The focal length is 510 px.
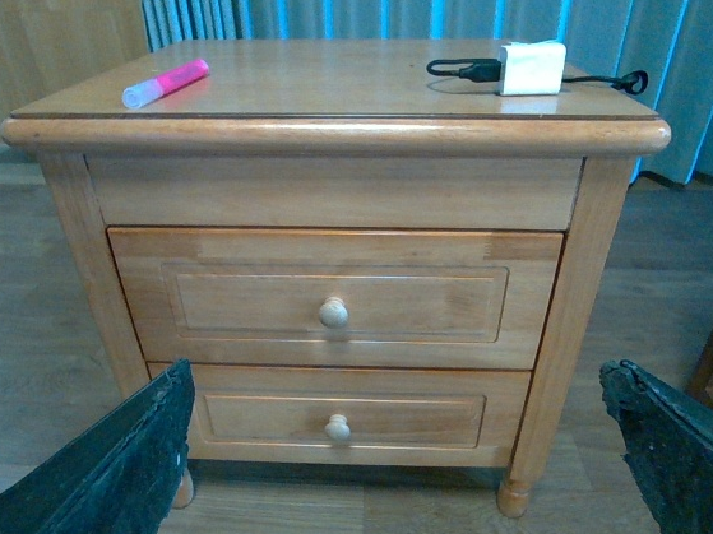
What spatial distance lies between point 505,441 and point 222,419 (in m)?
0.306

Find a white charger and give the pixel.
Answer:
(531,68)

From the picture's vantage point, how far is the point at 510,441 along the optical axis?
0.553 m

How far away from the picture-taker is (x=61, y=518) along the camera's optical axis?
6.1cm

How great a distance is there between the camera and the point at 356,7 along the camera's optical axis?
1.261 metres

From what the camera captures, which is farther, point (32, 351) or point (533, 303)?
point (32, 351)

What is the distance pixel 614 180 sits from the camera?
0.383 meters

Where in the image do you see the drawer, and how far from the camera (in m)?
(262, 301), 0.450 m

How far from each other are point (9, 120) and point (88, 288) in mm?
153

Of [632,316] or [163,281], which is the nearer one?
[163,281]

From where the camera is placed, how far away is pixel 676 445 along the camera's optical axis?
0.082 meters

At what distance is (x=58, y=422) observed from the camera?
30.49 inches

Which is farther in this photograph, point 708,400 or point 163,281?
point 708,400

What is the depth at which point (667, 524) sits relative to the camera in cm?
8.6

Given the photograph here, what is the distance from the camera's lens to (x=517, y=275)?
0.432m

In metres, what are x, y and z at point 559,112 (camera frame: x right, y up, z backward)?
(0.145, 0.111, -0.361)

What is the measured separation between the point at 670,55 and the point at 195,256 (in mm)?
1448

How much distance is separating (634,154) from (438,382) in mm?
269

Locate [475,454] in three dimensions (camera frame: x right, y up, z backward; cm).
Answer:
(13.1, -20.7, -56.5)
